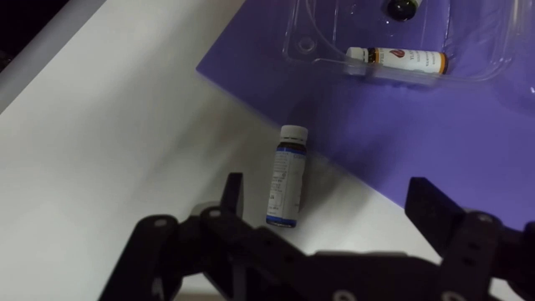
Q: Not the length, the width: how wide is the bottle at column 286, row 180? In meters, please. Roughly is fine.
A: 0.02 meters.
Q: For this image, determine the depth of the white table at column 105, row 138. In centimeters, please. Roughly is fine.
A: 25 centimeters.
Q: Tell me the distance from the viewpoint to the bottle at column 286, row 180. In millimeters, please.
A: 233 millimeters.
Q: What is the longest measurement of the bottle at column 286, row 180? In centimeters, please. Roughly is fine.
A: 8 centimeters.
